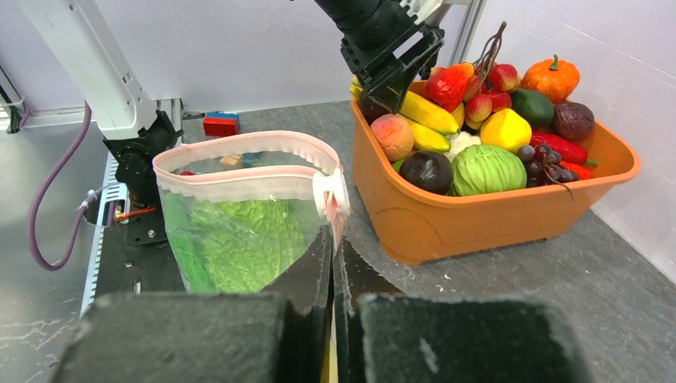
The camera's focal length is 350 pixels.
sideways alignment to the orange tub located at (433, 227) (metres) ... right by 0.124
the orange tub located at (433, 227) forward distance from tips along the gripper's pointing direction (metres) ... 0.160
